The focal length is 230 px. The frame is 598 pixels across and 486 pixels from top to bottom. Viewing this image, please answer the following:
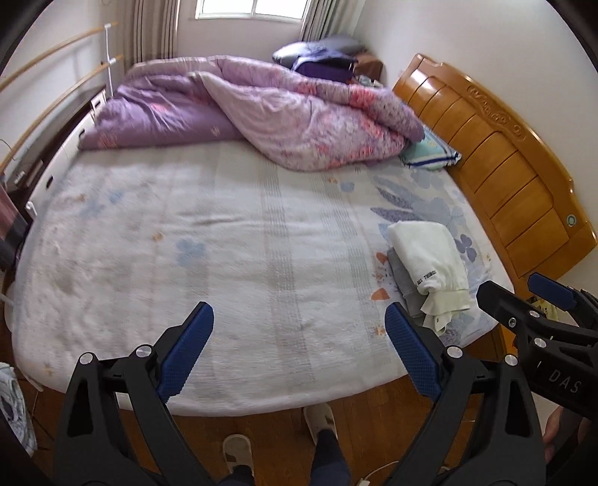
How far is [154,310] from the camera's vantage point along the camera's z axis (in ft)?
1.658

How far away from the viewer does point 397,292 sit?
0.720 m

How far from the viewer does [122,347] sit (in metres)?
0.421

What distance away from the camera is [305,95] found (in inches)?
39.92

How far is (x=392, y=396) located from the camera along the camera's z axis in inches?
33.95

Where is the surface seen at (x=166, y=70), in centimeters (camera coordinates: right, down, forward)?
(-78.2, -101.0, 90.3)

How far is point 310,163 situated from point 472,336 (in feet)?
3.314

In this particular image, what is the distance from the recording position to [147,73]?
0.860 metres

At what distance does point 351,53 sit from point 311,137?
2530 millimetres

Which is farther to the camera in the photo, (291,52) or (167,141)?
(291,52)

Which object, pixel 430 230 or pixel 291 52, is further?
pixel 291 52

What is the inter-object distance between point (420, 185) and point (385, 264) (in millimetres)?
639

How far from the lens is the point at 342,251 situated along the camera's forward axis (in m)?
0.761

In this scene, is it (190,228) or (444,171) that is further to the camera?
(444,171)

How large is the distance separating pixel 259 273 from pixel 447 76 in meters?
1.899

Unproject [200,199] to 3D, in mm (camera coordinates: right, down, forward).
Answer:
(-344, -144, 744)

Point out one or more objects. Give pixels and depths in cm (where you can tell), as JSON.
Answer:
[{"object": "crumpled purple floral quilt", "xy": [262, 112], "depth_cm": 88.8}, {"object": "pillow", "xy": [430, 151], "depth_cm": 120.7}, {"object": "folded white garment", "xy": [430, 262], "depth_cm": 63.2}, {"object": "folded grey garment", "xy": [402, 279], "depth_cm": 71.4}, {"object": "wooden headboard", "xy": [497, 157]}, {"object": "bed", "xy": [224, 243], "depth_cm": 67.6}]

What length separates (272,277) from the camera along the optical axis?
0.654 meters
